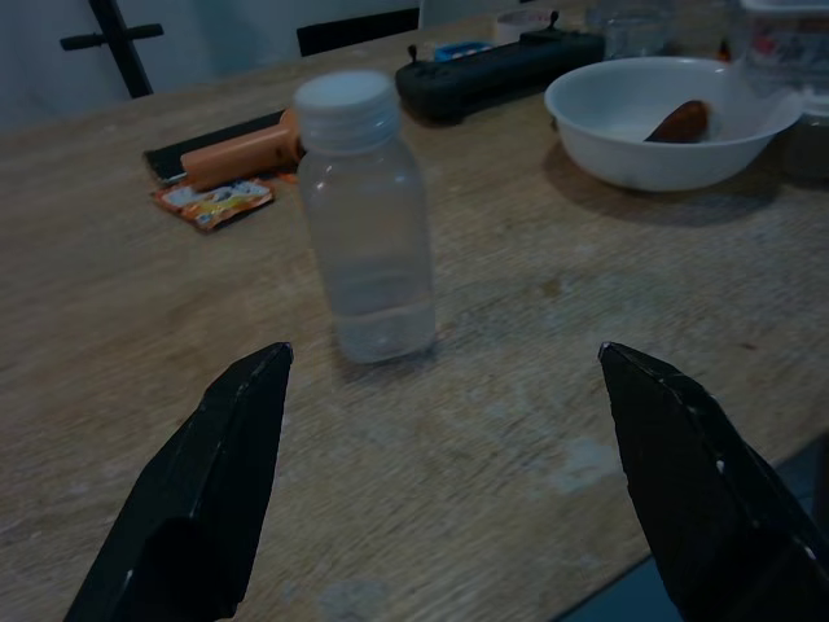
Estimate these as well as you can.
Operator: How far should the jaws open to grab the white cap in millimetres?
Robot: ~36 mm.
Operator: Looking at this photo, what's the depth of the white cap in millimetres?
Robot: ~180 mm.
